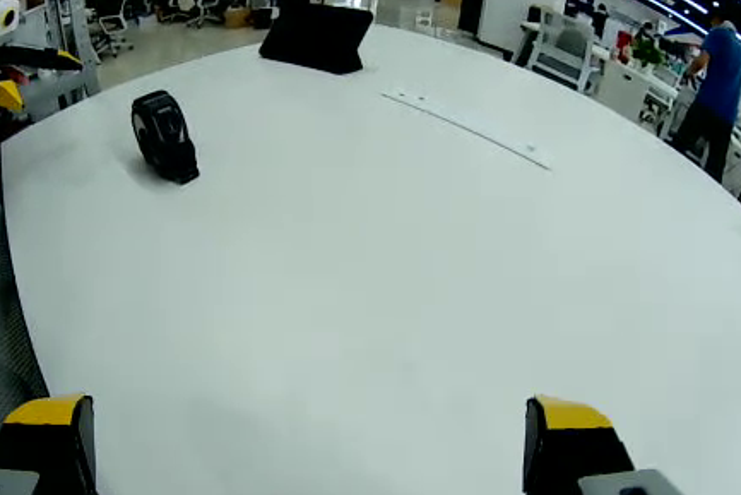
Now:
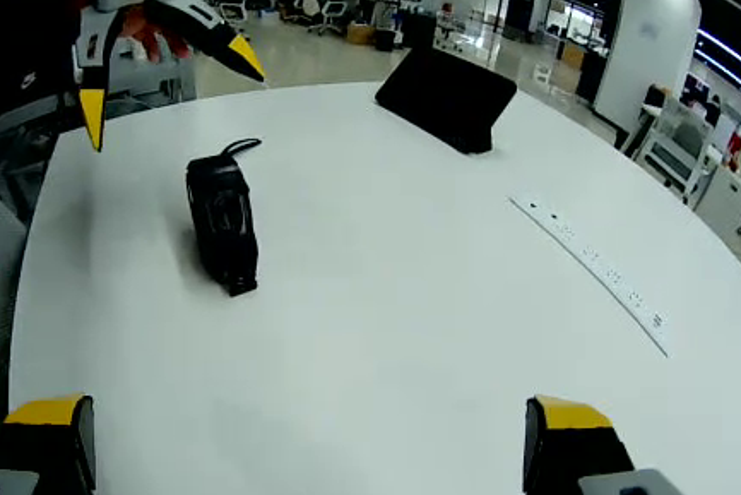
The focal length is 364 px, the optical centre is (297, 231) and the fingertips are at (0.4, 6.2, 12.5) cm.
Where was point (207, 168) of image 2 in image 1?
[148, 99]
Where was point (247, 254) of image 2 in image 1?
[188, 155]
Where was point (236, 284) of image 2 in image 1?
[184, 175]
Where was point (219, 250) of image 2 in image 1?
[167, 156]
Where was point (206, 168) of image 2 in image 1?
[147, 99]
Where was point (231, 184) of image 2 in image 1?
[168, 103]
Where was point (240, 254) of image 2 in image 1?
[183, 155]
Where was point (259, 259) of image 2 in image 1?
[196, 162]
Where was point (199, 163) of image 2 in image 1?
[141, 98]
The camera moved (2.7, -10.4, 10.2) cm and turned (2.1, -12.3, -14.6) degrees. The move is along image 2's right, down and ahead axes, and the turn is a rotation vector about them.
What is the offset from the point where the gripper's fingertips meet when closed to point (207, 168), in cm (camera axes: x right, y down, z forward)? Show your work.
In image 1: (148, 99)
Lens distortion: too large to triangulate
Depth ≈ 27.3 cm
Right of the camera ≈ -6.9 cm
Down from the camera ≈ -4.8 cm
From the fingertips = (right, down, depth) − fingertips = (-6.9, -4.8, 27.3) − (0.4, 6.2, 12.5) = (-7.3, -11.0, 14.8) cm
Between the fingers? no
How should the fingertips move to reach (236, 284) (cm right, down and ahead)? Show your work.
In image 1: (184, 175)
Lens distortion: small
Corrected for the turn = (184, 175) rotated by (-2.1, 12.3, 14.6) degrees = (280, 175)
Disparity in y = 175 − 284 = -109 px
Pixels from centre = 175 − 231 = -56 px
Depth = (focal length × move down − pixels from centre × move ahead) ÷ disparity = (364 × (-10.4) − (-56) × 10.2) ÷ (-109) = (-3785.6 − (-571.2)) ÷ (-109) = -3214.4 ÷ (-109) = 29.5 cm
Right of the camera = (x − centre x) × depth ÷ focal length = (236 − 297) × 29.5 ÷ 364 = -4.9 cm
Down from the camera = (y − centre y) × depth ÷ focal length = (284 − 231) × 29.5 ÷ 364 = 4.3 cm
From the fingertips = (right, down, depth) − fingertips = (-4.9, 4.3, 29.5) − (0.4, 6.2, 12.5) = (-5.3, -1.9, 17.0) cm
Between the fingers? no
